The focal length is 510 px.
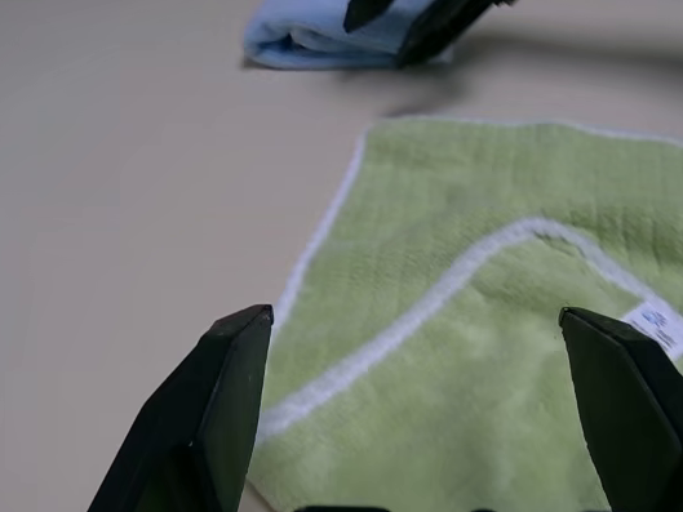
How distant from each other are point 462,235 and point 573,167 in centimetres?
9.7

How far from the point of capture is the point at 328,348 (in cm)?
22.4

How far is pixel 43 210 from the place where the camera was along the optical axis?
13.26 inches

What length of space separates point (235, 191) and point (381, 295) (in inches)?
5.32

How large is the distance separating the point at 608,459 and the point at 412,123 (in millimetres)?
302

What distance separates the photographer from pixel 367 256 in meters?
0.266

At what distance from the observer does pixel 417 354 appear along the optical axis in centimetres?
22.2

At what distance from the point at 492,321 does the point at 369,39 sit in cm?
29.0

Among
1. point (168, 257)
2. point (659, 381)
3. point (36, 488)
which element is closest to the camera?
point (659, 381)

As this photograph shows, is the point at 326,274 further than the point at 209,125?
No

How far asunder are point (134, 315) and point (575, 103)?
324 mm

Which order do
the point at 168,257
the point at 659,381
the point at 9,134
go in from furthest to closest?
the point at 9,134, the point at 168,257, the point at 659,381

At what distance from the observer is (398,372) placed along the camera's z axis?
0.215 metres

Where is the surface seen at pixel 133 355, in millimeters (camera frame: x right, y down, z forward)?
(-99, 48, 245)

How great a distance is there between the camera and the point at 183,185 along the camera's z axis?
34.1 centimetres

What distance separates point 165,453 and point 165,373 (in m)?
0.176

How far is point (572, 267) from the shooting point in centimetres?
25.3

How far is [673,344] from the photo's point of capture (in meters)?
0.214

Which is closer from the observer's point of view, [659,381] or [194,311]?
[659,381]

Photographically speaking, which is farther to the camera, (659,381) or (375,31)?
(375,31)

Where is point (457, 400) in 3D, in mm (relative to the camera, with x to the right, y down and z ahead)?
(48, 60, 207)

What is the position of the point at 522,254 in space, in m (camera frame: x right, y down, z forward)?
(0.094, -0.001, 0.261)

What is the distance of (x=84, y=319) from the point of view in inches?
10.46
